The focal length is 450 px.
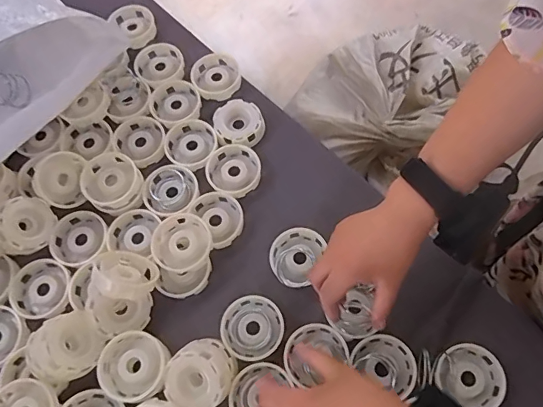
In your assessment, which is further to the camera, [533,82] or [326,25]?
[326,25]

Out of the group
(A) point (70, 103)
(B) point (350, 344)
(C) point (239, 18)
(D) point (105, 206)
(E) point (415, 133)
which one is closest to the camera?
(B) point (350, 344)

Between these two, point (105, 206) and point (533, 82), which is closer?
point (533, 82)

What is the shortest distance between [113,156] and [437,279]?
0.408 metres

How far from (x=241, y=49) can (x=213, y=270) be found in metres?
1.271

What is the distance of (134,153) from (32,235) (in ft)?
0.495

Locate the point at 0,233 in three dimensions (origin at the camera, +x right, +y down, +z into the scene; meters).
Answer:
(-0.292, 0.032, 0.499)

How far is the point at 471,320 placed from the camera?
1.558 ft

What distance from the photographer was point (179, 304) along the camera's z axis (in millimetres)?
499

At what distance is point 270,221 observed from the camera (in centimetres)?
53.8

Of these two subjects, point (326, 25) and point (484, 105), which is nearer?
point (484, 105)

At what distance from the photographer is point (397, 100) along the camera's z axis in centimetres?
70.9

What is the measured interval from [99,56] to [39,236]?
24.5 cm

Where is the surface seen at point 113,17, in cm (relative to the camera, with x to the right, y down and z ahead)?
(-22.9, -27.1, 66.6)

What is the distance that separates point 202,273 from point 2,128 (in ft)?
0.948

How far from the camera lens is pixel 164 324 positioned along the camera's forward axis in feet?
1.611

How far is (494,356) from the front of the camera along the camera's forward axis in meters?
0.451

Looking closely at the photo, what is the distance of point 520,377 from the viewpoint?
44.5 cm

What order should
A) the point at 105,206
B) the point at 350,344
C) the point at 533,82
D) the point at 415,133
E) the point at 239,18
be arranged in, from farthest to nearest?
the point at 239,18 > the point at 415,133 > the point at 105,206 > the point at 350,344 > the point at 533,82

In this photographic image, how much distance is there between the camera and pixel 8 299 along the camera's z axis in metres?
0.517

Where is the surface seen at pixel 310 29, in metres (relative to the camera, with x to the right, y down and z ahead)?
(0.147, -0.654, 1.676)

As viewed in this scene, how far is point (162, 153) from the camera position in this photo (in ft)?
1.901

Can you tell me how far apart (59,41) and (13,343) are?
39.0 cm
